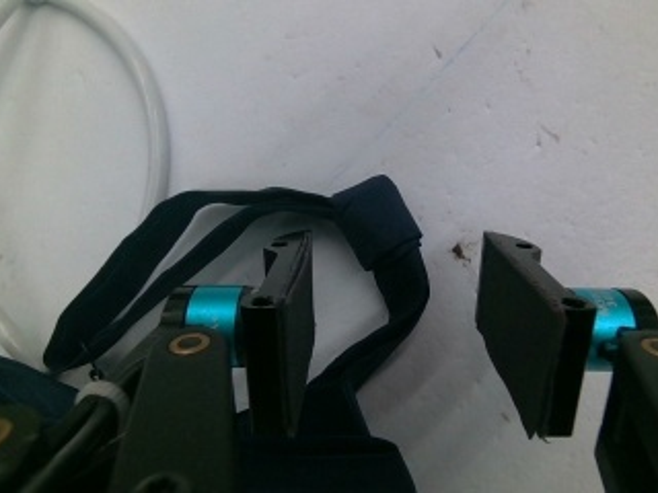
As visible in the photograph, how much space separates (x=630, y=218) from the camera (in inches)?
4.52

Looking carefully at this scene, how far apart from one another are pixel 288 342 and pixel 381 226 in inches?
1.77

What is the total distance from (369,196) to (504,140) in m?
0.044

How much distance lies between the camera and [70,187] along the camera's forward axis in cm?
14.4

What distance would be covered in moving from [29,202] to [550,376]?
15.5cm

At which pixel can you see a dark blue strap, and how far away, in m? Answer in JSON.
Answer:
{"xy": [227, 220], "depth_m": 0.124}

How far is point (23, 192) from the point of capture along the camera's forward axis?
147mm

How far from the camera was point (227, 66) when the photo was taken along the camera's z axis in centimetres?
14.1

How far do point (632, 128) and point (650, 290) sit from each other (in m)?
0.045

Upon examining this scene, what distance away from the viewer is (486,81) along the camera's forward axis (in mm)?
126

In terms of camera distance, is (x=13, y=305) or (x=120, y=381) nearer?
(x=120, y=381)

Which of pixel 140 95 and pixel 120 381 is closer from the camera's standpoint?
pixel 120 381

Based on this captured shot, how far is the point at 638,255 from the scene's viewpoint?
0.113 metres

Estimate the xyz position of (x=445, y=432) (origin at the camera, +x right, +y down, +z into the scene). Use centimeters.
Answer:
(3.1, 4.9, 11.6)

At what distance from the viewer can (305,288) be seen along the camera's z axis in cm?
8.9

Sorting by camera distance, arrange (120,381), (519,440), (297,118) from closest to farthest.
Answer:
(120,381) → (519,440) → (297,118)

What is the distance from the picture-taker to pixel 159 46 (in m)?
0.145

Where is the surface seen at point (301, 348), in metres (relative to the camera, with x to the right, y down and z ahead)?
(-0.005, 0.019, 0.086)
